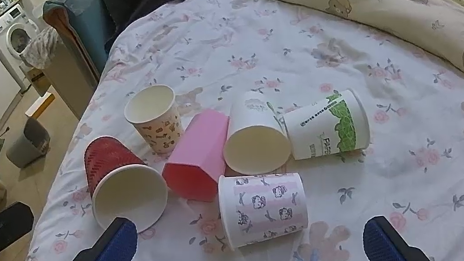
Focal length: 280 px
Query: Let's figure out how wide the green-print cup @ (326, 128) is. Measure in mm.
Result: 57 millimeters
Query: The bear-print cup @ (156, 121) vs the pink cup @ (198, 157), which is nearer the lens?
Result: The pink cup
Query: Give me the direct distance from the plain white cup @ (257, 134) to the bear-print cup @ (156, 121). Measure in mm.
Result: 123 millimeters
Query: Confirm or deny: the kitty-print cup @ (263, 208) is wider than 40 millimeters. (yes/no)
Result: Yes
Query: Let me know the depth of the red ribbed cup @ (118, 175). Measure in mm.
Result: 243 millimeters
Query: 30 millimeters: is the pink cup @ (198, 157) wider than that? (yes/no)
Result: Yes
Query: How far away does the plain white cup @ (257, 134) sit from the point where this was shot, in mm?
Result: 273 millimeters
